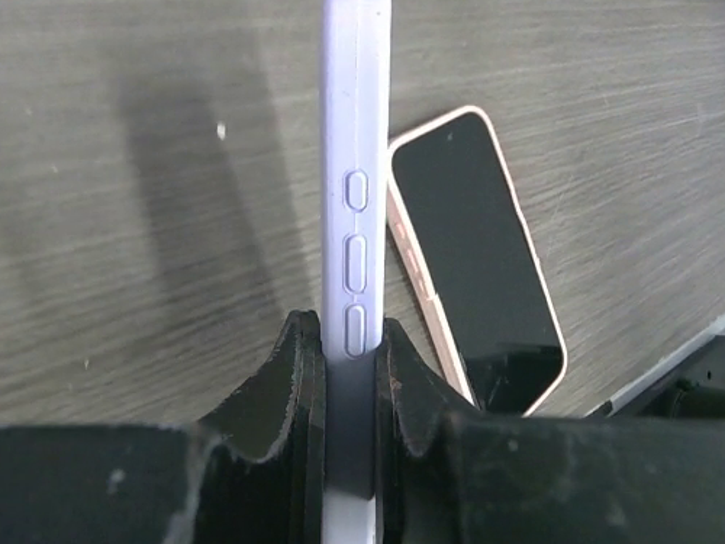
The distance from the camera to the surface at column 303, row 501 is 3 inches.
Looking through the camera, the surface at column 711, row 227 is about 17 inches away.
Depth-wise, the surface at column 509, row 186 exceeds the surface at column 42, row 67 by 4 inches.
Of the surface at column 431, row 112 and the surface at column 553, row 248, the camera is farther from the surface at column 553, row 248.
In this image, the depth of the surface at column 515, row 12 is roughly 12 inches.
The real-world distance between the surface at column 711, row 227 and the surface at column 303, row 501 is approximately 18 inches.
